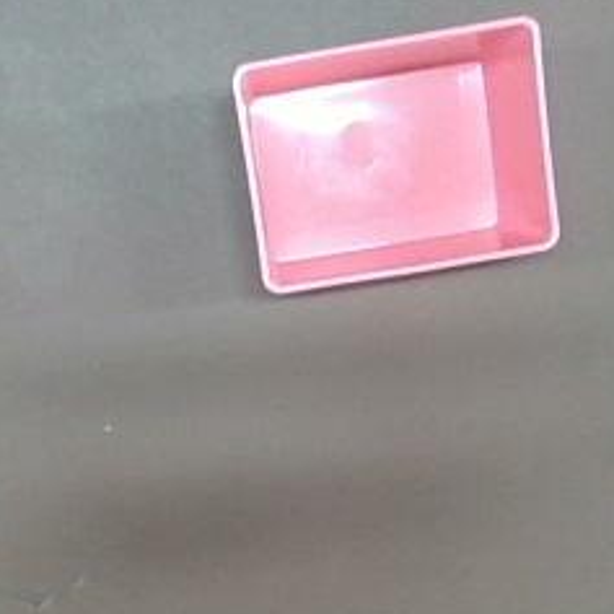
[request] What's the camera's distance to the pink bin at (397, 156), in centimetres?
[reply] It's roughly 54.1 centimetres from the lens.
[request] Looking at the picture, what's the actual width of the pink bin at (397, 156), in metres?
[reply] 0.153 metres, roughly.
